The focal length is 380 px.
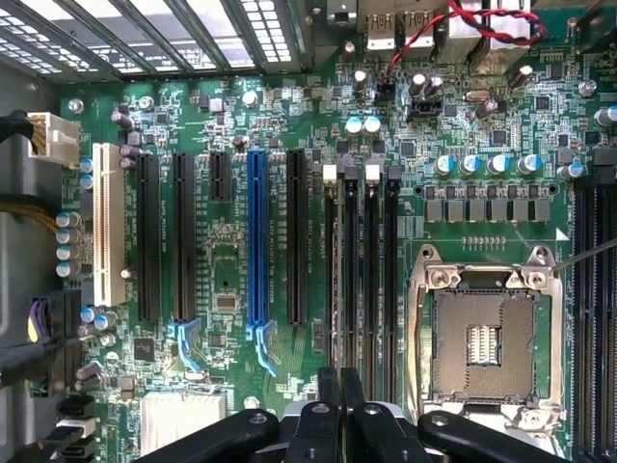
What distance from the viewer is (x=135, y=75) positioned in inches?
8.11

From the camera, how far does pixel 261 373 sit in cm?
20.6

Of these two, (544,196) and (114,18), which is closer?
(114,18)

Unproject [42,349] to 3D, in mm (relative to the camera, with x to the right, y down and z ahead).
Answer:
(-113, 48, 160)

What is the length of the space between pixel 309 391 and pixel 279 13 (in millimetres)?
180

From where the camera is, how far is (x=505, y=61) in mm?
176

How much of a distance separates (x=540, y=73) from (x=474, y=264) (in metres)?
0.102

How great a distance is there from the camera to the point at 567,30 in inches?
7.23

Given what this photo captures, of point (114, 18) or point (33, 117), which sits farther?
point (33, 117)

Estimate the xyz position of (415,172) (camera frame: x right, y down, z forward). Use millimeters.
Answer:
(56, -33, 197)

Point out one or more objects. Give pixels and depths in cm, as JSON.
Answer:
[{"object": "bare processor socket", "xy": [482, 339], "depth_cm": 19.3}, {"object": "ram", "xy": [338, 280], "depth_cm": 19.4}]

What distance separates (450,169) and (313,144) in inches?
2.79

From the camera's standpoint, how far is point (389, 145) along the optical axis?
0.198 m

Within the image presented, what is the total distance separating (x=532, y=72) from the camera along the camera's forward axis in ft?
0.623

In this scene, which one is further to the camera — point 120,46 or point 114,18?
point 120,46

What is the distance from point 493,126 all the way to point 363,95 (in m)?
0.068

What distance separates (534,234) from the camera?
0.191 m

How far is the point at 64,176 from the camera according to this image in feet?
0.702
